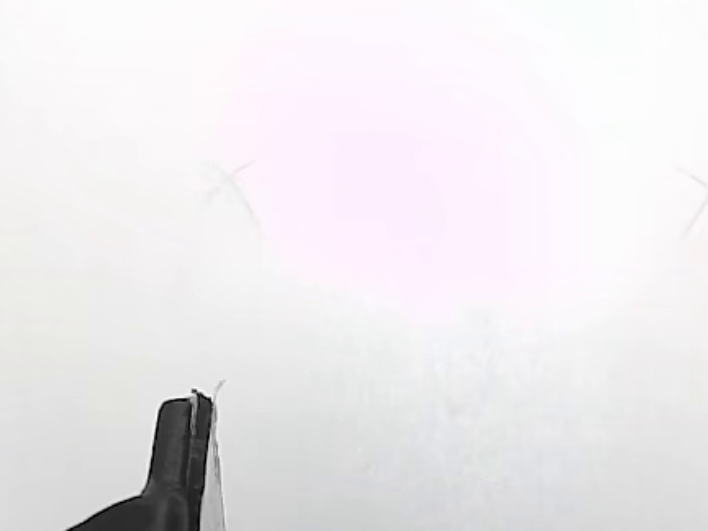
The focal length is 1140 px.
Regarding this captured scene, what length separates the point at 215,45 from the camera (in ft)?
0.79

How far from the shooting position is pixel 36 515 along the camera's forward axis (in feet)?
0.66

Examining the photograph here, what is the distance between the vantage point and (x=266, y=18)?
0.798ft

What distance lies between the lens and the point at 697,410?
218mm

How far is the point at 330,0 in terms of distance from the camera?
246mm

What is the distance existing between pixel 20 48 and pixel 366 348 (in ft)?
0.33

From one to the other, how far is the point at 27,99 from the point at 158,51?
30 millimetres

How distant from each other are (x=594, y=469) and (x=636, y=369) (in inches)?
0.89

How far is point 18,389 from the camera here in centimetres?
21.0

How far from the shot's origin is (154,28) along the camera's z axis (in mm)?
241

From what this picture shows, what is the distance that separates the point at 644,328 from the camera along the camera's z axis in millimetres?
224

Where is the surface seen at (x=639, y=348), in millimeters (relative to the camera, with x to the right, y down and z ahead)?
(58, 17, 223)

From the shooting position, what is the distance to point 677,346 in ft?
0.73

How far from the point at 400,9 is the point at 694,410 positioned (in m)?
0.11

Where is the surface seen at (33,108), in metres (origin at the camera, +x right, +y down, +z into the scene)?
(-0.068, -0.033, 0.231)

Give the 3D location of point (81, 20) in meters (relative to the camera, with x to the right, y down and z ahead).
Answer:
(-0.060, -0.054, 0.240)
